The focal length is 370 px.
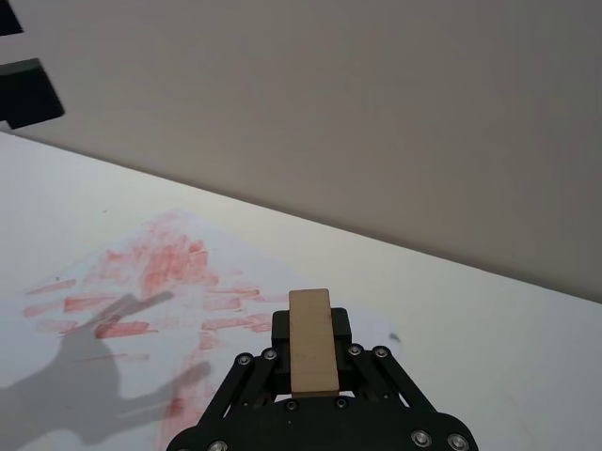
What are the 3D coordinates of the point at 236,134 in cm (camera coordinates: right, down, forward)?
(-7.0, -10.0, 40.6)

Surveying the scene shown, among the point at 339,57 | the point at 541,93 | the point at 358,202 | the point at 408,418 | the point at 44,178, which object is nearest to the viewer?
the point at 408,418

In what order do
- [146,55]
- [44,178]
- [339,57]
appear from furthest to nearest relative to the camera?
1. [44,178]
2. [146,55]
3. [339,57]

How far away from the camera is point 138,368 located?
27.3cm

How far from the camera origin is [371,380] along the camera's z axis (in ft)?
0.441

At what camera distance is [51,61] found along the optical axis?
0.495m

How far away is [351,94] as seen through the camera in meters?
0.313

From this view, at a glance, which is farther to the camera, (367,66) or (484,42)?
(367,66)

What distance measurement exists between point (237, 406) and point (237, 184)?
13.61 inches

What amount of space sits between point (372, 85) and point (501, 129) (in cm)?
10.3

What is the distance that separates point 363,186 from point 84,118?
428mm

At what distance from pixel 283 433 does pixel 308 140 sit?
29.4cm

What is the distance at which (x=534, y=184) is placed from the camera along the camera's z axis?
0.276 meters

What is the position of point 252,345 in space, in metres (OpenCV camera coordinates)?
(-0.036, 0.092, 0.284)

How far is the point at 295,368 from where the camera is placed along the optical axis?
0.472 feet

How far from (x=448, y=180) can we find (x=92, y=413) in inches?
12.53

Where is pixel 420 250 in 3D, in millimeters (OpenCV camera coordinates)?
(118, 24, 362)

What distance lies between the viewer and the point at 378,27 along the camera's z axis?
27.3 centimetres

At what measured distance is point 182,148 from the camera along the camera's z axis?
1.519 feet

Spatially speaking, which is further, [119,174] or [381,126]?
[119,174]

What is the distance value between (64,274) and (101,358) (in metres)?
0.113

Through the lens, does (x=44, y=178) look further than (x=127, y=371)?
Yes

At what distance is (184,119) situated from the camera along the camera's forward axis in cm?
43.5
